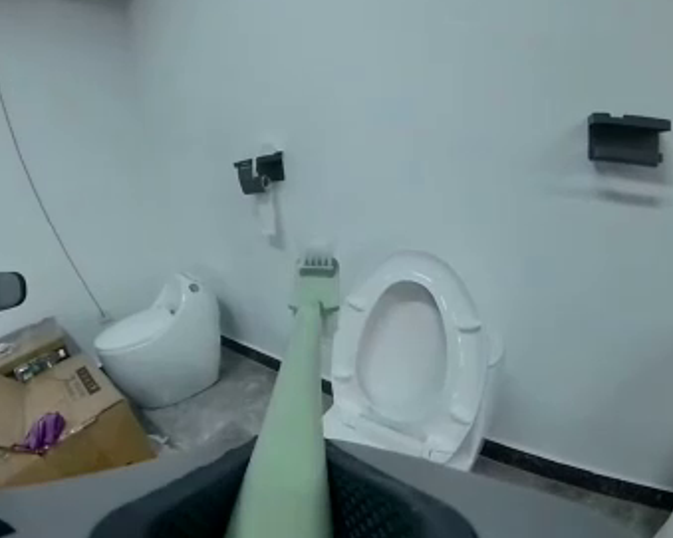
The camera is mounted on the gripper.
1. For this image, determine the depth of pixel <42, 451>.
approx. 19.6 inches
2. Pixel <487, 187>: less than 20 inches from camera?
nope
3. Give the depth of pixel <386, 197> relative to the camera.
approx. 37.2 inches
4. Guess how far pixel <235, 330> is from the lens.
approx. 67.0 inches
